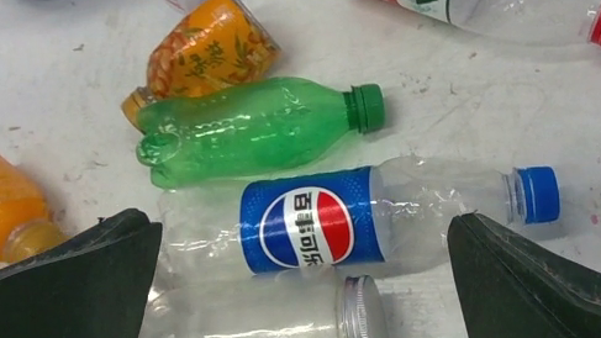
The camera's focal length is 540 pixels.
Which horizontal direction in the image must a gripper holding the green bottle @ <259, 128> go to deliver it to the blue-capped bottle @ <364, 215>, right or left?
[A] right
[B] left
A

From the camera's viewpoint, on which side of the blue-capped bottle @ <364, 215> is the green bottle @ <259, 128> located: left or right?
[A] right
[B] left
B

